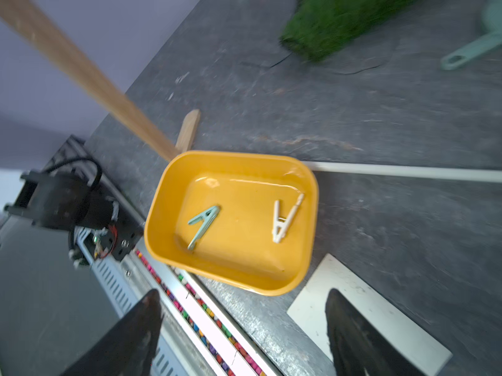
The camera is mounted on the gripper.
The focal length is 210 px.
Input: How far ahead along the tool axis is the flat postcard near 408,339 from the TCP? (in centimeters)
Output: 8
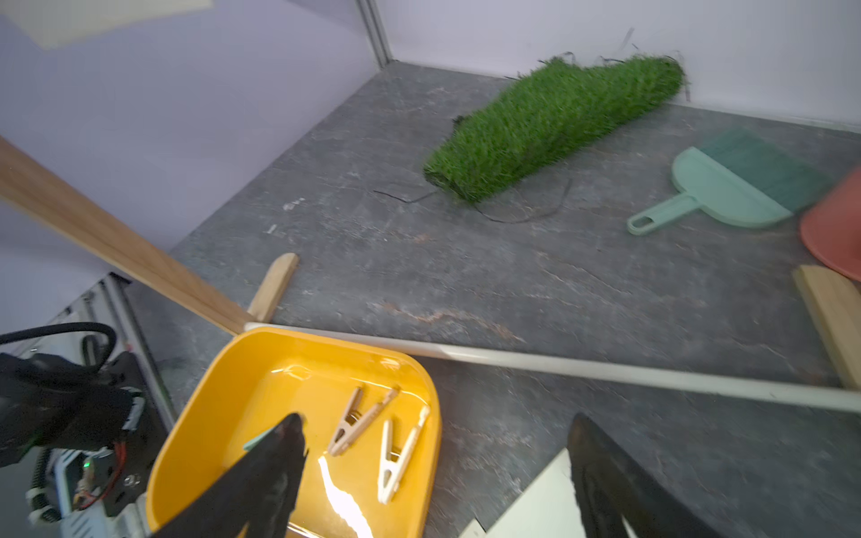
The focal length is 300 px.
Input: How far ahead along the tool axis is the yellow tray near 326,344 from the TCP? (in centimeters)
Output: 16
